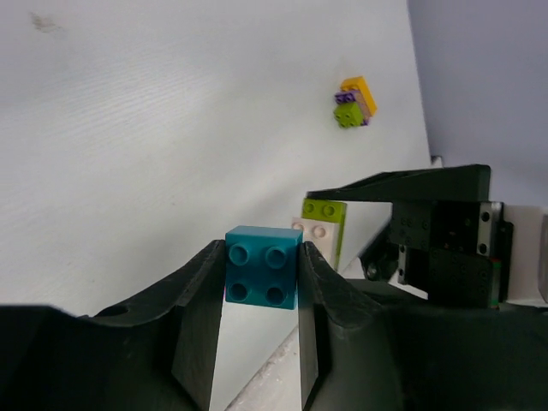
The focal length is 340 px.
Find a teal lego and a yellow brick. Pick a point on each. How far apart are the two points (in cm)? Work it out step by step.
Teal lego: at (261, 253), depth ≈ 13.5 cm
Yellow brick: at (356, 83), depth ≈ 48.9 cm
Offset across the image ≈ 24.2 cm
Depth offset = 48.9 - 13.5 = 35.4 cm
Total distance = √(offset across the image² + depth offset²) = √(24.2² + 35.4²) = 42.9 cm
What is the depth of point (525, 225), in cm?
19.7
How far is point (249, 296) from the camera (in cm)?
14.0
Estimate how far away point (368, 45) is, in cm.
55.0
